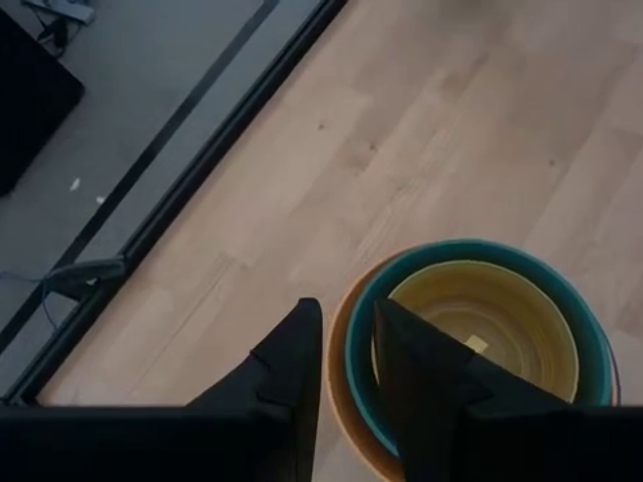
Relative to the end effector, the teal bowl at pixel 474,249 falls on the right.
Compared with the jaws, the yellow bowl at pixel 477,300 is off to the right.
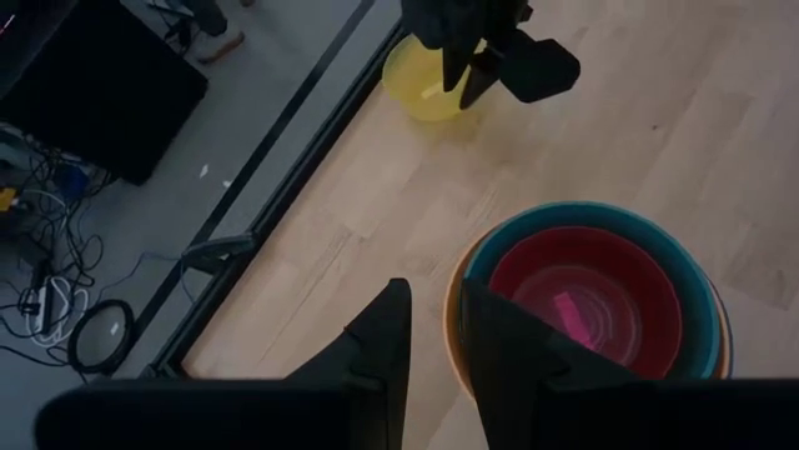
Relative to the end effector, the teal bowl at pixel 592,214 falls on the right.
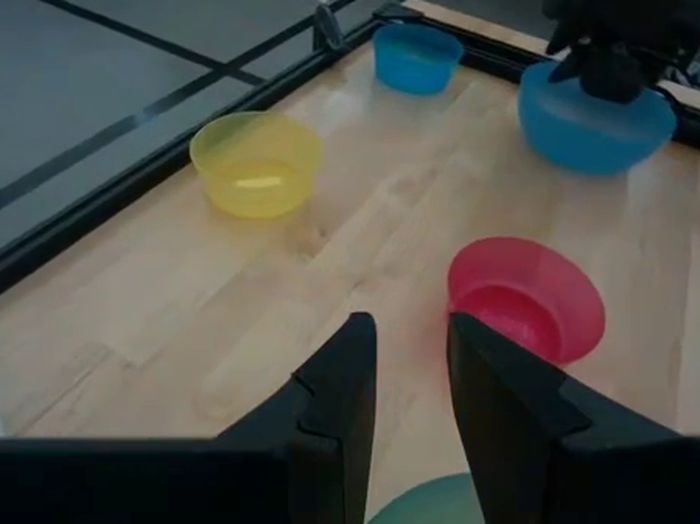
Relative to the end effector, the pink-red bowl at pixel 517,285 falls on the right.
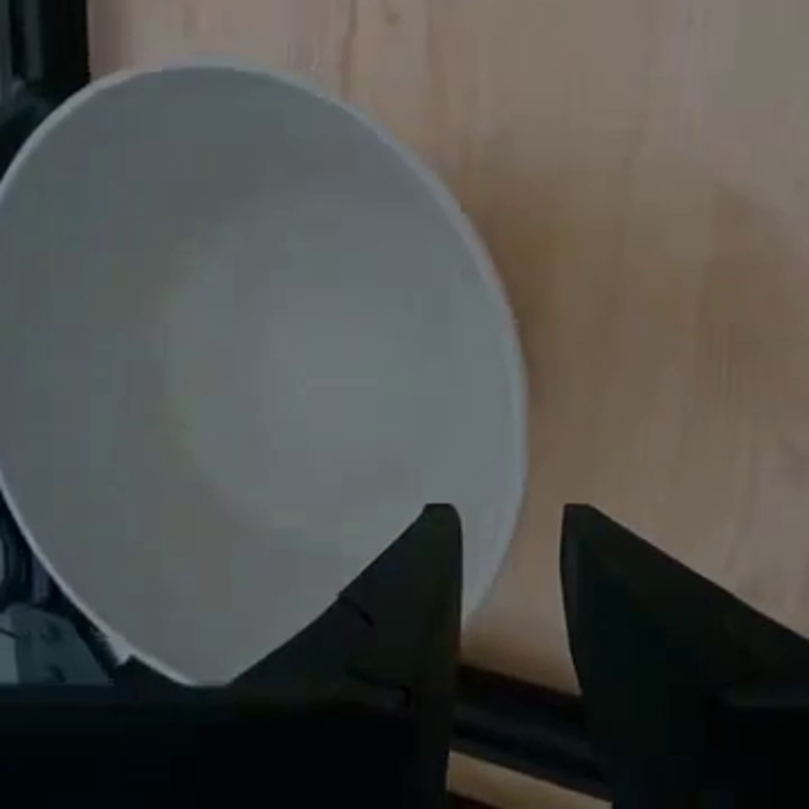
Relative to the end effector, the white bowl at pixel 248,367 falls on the left.
